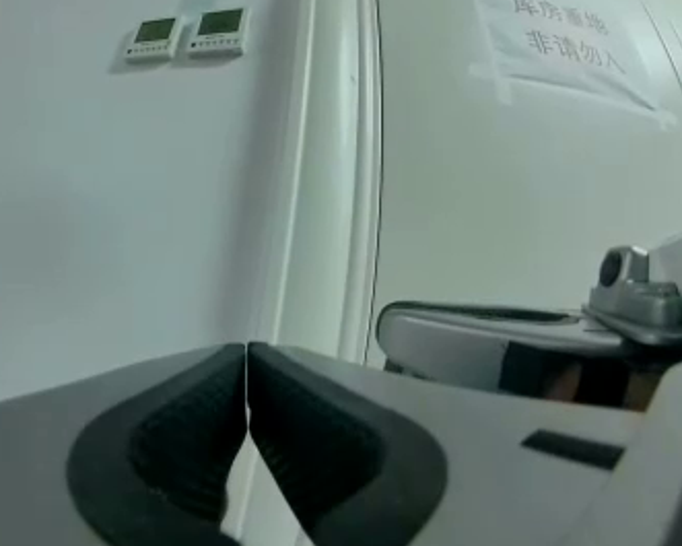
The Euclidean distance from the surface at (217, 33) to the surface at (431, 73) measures 0.292 meters.
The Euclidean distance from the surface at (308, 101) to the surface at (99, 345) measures 0.378 meters.
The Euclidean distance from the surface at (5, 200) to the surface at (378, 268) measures 0.557 meters.
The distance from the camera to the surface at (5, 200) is 0.292 meters.
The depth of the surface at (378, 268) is 0.333 meters.
